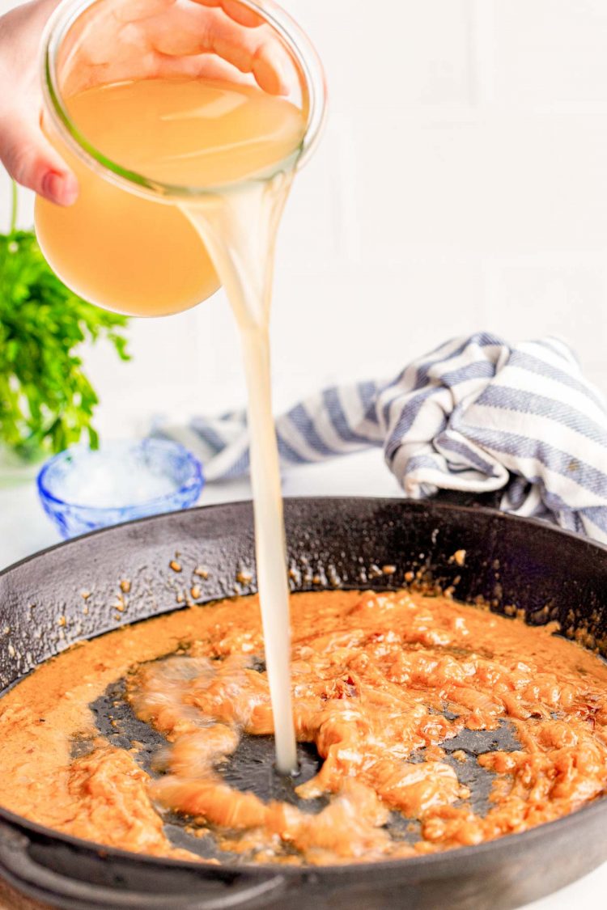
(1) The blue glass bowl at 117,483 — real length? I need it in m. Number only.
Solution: 0.08
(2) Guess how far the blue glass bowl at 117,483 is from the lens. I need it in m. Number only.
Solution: 0.88
